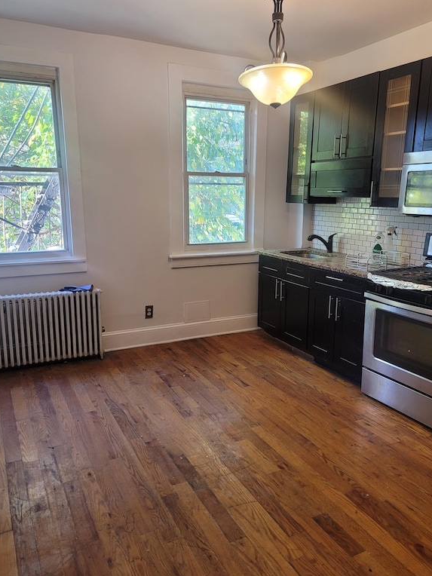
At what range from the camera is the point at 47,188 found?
3716 mm

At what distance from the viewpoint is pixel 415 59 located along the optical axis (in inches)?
132

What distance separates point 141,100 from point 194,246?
140 cm

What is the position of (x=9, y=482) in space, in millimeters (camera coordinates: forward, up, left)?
(2217, -999, 1058)

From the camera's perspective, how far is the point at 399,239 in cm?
359

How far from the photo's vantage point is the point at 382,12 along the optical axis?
3052 millimetres

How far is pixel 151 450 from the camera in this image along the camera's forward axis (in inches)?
98.6

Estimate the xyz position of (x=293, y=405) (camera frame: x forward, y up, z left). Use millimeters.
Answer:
(3040, -827, -548)

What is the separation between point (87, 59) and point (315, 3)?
1852 millimetres

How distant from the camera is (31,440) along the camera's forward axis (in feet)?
8.57

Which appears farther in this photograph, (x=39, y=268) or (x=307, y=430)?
(x=39, y=268)

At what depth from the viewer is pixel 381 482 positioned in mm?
2197

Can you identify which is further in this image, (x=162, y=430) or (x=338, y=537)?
(x=162, y=430)

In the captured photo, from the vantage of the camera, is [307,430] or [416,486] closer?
[416,486]

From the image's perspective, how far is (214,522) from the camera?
193cm

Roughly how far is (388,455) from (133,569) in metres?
1.51

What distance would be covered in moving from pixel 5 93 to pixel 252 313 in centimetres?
301

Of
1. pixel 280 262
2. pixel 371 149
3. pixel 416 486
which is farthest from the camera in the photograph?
pixel 280 262

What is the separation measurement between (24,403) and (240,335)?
224cm

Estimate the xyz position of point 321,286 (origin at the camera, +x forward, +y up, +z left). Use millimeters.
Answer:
(3604, 8, -879)

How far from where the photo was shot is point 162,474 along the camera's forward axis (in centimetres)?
228

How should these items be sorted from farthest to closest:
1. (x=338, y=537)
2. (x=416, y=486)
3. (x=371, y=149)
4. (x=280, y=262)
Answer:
(x=280, y=262), (x=371, y=149), (x=416, y=486), (x=338, y=537)

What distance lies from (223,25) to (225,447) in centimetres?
305
